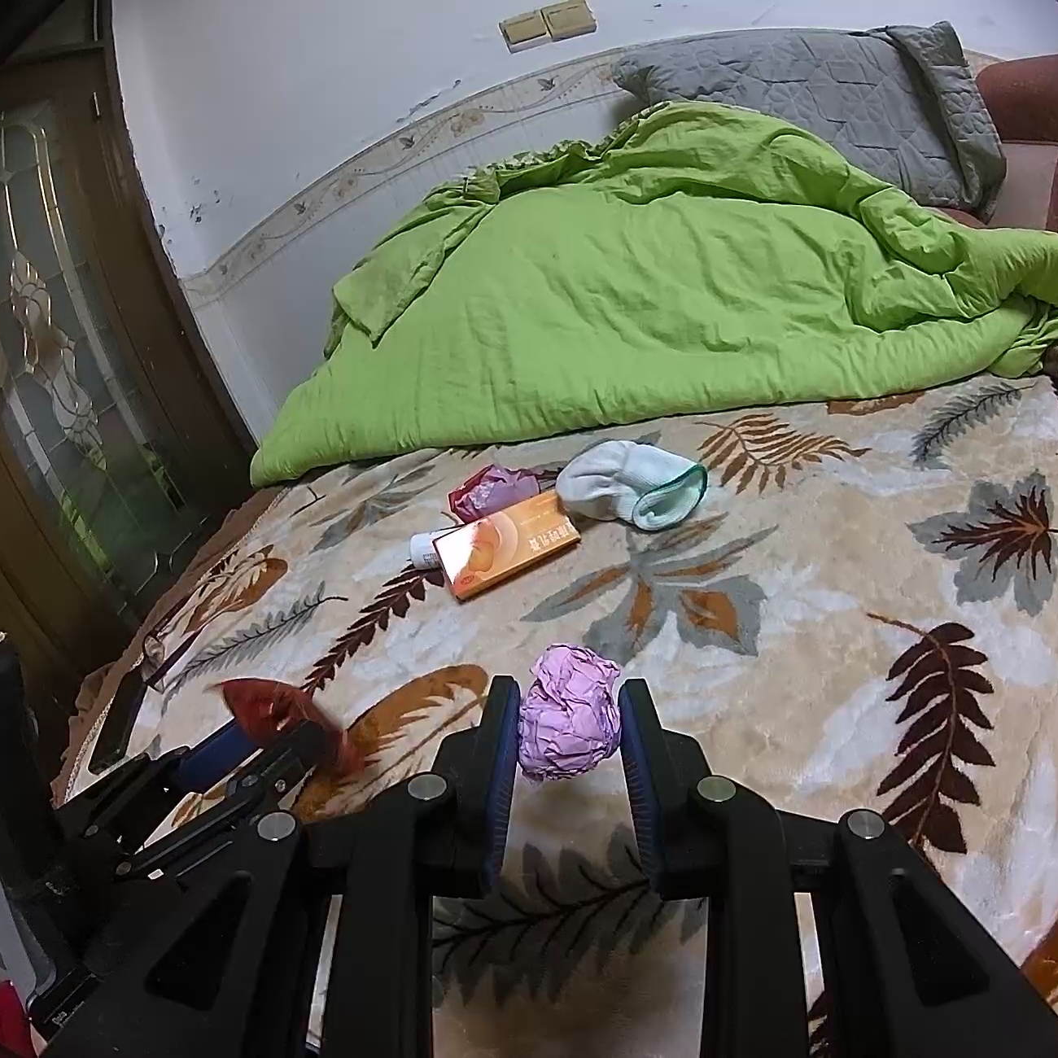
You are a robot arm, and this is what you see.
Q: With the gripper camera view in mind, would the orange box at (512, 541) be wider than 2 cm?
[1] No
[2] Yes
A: 2
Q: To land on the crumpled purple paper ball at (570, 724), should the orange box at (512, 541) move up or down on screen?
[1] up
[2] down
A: 2
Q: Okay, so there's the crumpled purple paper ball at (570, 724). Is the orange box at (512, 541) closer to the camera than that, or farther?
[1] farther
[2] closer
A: 1
